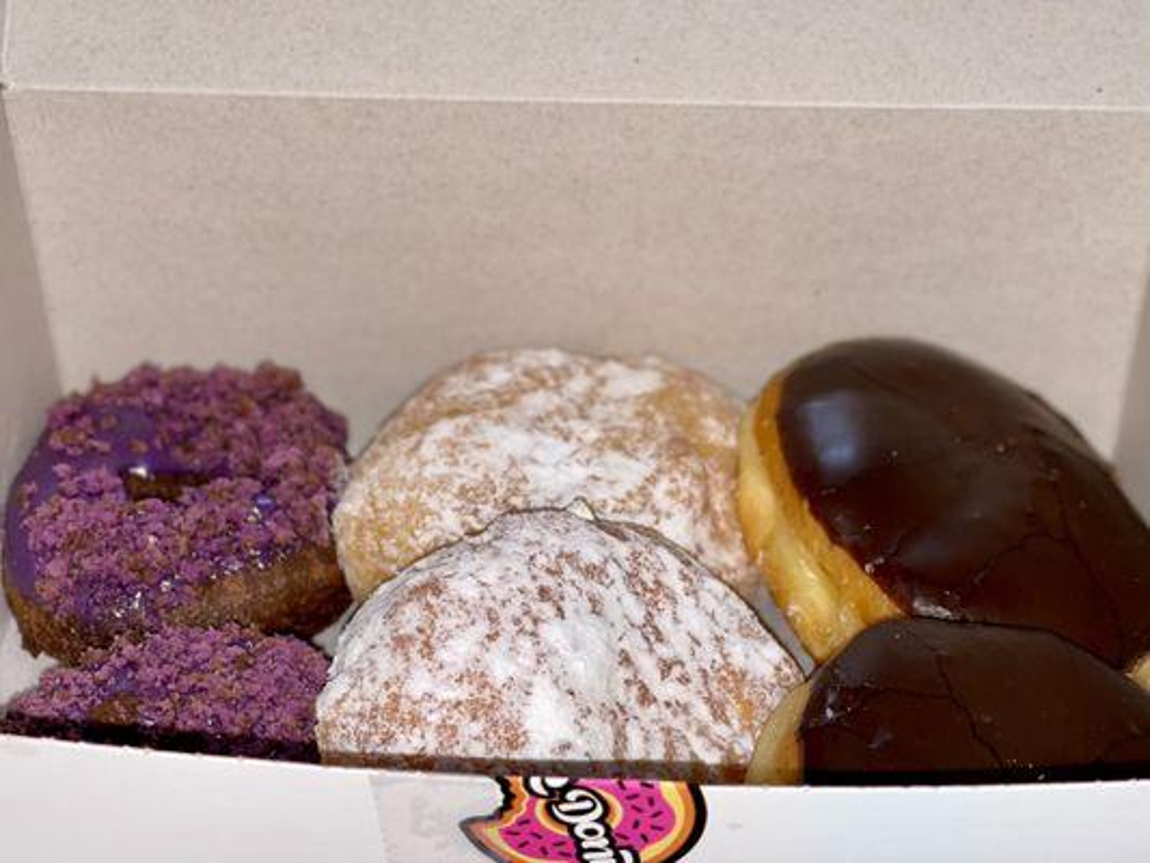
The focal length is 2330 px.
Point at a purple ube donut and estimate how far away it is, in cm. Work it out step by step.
Position in the image: (184, 693)
Edges: (11, 702), (322, 685)
Size in pixels = sqrt((322 - 11)^2 + (702 - 685)^2) = 311 px
Real size ≈ 6.6 cm
Depth = focal length * real size / size in pixels = 2330 * 6.6 / 311 = 49.4 cm
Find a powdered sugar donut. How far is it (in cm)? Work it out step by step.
Position in the image: (555, 661)
Edges: (331, 669), (788, 656)
Size in pixels = sqrt((788 - 331)^2 + (669 - 656)^2) = 457 px
Real size ≈ 9.4 cm
Depth = focal length * real size / size in pixels = 2330 * 9.4 / 457 = 47.9 cm
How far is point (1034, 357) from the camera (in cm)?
59.6
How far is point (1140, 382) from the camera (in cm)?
58.7
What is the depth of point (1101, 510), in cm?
52.4
